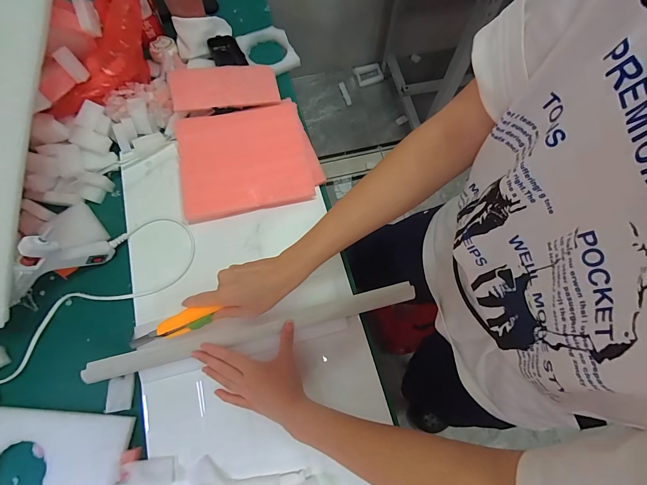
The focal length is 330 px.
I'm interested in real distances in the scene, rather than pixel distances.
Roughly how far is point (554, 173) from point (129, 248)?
0.51 metres

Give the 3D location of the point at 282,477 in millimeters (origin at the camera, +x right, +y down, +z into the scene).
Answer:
(-49, 278, 384)

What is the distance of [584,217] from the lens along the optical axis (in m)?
0.21

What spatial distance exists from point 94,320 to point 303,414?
1.067ft

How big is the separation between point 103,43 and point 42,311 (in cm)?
39.2

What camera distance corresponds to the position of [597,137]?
0.19 m

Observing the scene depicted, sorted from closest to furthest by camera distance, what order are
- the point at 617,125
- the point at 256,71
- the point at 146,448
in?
the point at 617,125 → the point at 146,448 → the point at 256,71

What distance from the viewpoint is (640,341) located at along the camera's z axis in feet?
0.55

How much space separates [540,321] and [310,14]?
4.245 ft

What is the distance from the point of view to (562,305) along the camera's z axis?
21.9 cm

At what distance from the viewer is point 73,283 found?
0.46 m

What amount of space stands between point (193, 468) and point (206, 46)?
2.160 ft

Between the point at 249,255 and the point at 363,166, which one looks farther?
the point at 363,166

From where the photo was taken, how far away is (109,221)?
0.50m

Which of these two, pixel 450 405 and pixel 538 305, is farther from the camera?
pixel 450 405

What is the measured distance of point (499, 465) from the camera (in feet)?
0.77

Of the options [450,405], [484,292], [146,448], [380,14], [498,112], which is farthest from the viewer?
[380,14]

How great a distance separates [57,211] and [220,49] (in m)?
0.39

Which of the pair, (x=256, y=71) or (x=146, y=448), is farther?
(x=256, y=71)

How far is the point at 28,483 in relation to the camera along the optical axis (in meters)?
0.39

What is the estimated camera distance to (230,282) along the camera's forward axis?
0.36m

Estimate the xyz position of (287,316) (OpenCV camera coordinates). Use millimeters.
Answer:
(-48, 96, 425)

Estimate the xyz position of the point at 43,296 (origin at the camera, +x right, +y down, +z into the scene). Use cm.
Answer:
(-39.5, 7.7, 45.9)
